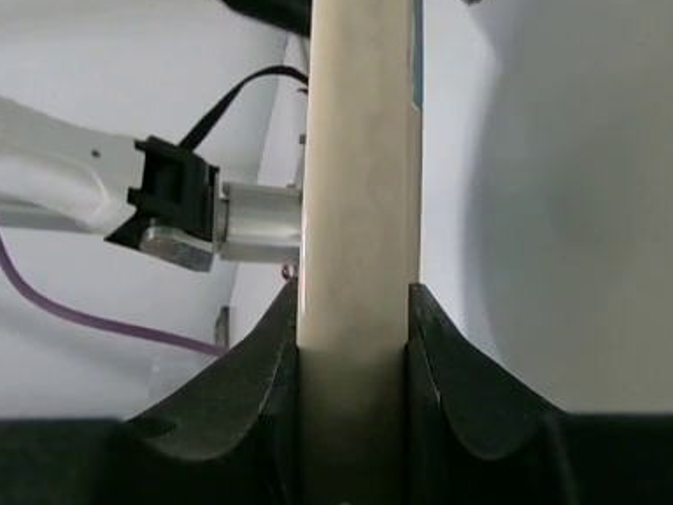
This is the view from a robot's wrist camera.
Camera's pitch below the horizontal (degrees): 15
